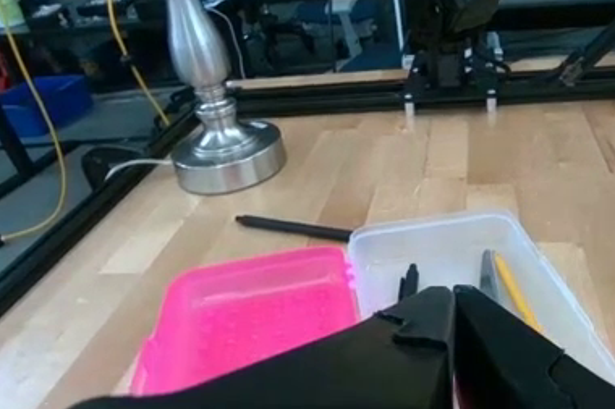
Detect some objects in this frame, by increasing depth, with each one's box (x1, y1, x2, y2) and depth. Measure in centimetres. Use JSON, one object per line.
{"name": "clear plastic container", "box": [131, 247, 358, 396], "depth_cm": 39.8}
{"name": "black pen", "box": [235, 215, 353, 242], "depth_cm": 47.8}

